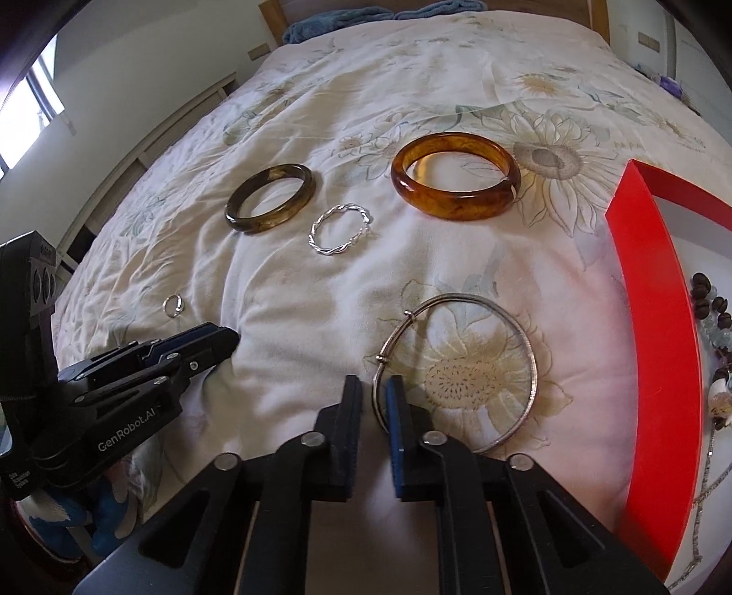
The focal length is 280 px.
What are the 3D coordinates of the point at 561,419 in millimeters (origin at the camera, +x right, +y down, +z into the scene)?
(72, 41, 84)

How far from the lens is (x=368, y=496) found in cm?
9.1

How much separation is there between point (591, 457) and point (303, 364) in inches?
5.14

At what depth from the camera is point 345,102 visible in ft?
0.876

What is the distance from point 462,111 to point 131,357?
0.315 meters

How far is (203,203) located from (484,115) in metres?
0.255

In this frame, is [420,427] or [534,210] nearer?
[420,427]

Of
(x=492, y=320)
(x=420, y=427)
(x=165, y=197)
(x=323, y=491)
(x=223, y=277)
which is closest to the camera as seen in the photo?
(x=323, y=491)

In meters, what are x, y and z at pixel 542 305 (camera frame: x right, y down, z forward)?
(0.072, -0.003, 0.105)

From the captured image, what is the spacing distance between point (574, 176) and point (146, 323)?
0.327 metres

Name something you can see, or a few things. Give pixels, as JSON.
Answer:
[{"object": "twisted silver bracelet", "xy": [330, 249]}, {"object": "thin silver bangle", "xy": [525, 338]}, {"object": "amber bangle", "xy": [457, 203]}, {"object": "red box", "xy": [659, 343]}]

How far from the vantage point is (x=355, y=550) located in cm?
8.0

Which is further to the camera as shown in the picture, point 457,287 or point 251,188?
point 251,188

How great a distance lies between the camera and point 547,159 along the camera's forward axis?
141 millimetres

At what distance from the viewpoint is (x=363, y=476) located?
96 millimetres

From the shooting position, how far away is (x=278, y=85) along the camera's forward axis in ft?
1.495

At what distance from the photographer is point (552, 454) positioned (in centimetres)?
7.9

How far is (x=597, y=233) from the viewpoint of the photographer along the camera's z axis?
10.9cm
